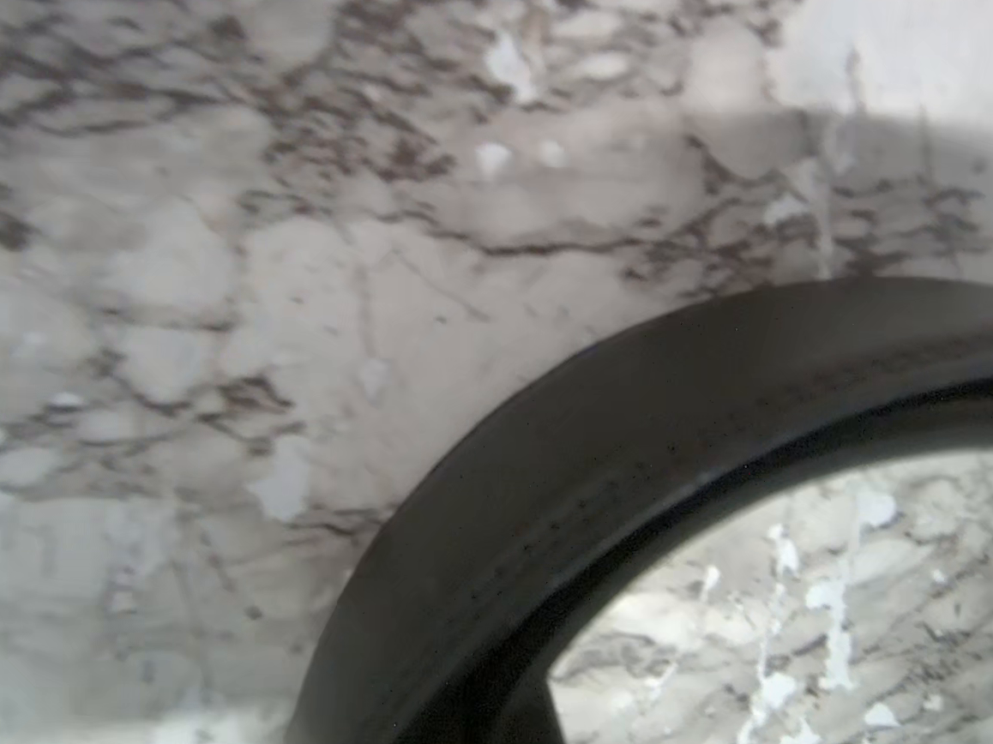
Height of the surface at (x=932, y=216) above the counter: 0.0 centimetres
